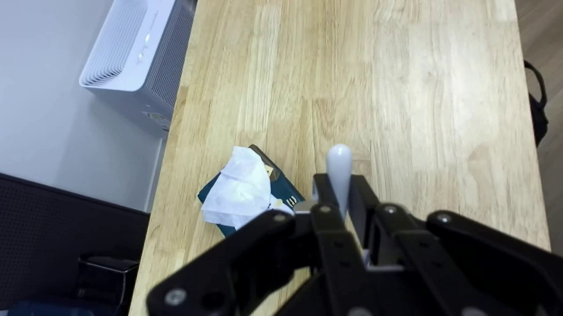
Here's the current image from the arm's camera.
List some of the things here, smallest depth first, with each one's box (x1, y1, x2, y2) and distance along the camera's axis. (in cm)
dark green box: [197, 144, 304, 237], 42.8 cm
white tissue: [201, 147, 292, 230], 43.1 cm
white air purifier: [79, 0, 196, 138], 89.3 cm

